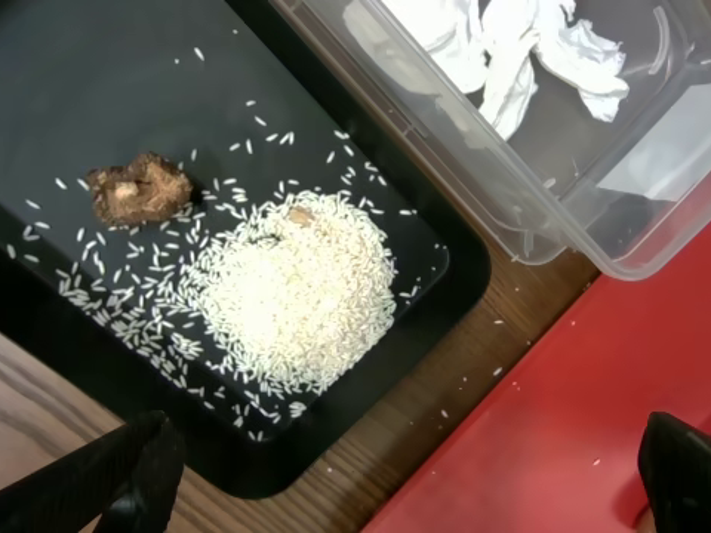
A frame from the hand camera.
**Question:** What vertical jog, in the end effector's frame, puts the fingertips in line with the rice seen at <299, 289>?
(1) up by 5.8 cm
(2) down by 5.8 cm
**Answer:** (2)

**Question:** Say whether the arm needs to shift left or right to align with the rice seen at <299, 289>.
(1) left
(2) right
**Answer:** (1)

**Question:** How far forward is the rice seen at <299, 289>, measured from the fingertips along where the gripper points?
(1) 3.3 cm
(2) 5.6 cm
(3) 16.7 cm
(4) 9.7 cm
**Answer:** (3)

